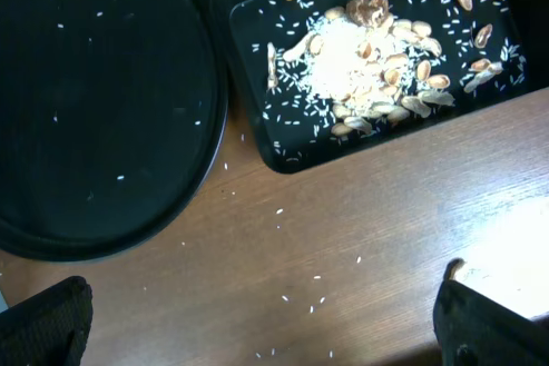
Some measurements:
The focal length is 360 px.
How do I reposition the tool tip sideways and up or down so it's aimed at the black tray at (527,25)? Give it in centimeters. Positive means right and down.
[+23.6, -5.2]

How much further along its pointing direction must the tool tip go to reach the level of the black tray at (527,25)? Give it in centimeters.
27.3

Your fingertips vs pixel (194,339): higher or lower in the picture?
higher

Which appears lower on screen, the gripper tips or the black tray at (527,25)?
the gripper tips

